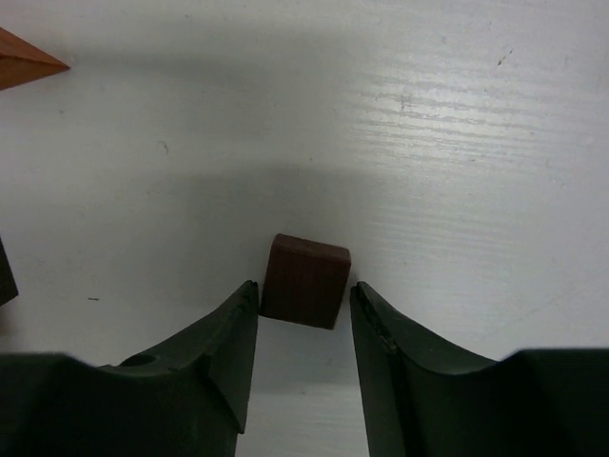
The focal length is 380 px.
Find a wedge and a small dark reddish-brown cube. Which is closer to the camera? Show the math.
Wedge: pixel (24, 57), depth ≈ 11.4 cm
Small dark reddish-brown cube: pixel (306, 280), depth ≈ 13.9 cm
Compare the depths: 11.4 < 13.9
Answer: wedge
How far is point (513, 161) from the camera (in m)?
0.135
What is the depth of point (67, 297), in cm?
15.7
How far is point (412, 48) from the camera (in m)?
0.125
